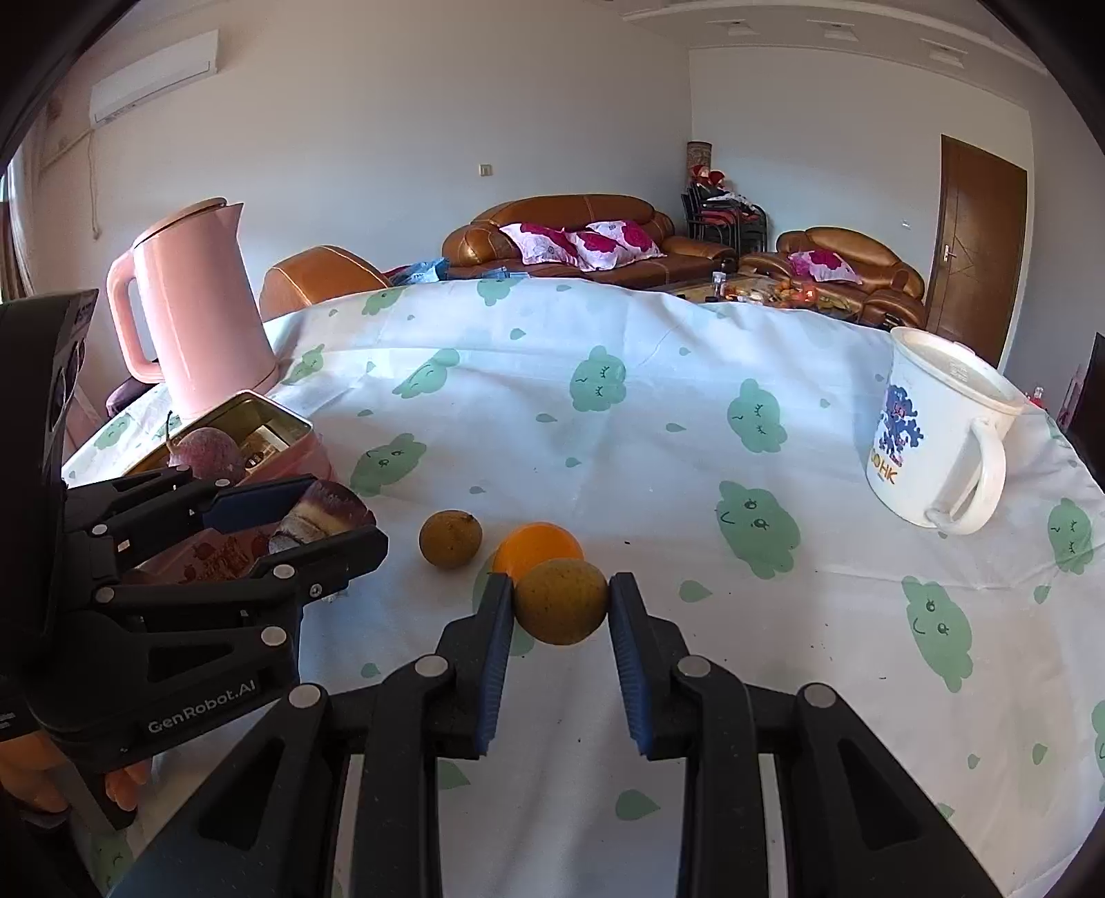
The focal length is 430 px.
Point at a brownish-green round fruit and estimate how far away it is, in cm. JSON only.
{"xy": [450, 537], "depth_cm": 17.9}
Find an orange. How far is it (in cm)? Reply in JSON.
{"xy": [539, 541], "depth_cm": 16.1}
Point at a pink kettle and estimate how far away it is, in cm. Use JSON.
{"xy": [216, 338], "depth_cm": 30.4}
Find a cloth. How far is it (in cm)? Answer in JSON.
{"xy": [596, 409], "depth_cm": 29.0}
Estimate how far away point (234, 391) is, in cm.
33.7
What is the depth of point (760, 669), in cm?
13.8
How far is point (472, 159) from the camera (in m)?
2.193
